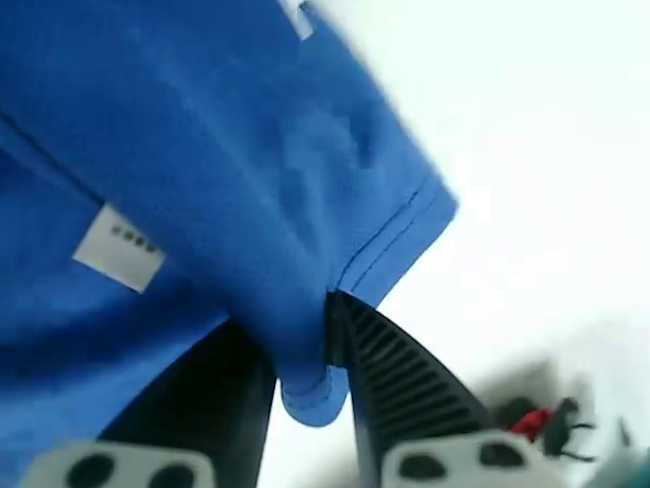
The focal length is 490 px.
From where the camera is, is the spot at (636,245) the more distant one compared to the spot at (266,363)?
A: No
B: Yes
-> B
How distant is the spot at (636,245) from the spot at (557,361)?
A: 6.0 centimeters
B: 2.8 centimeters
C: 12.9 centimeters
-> A
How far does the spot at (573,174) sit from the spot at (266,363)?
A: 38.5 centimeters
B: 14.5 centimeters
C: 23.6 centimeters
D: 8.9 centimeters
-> B
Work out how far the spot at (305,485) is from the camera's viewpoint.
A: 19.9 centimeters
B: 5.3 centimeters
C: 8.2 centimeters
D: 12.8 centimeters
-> A
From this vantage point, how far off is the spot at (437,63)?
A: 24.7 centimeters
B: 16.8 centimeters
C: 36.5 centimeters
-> B
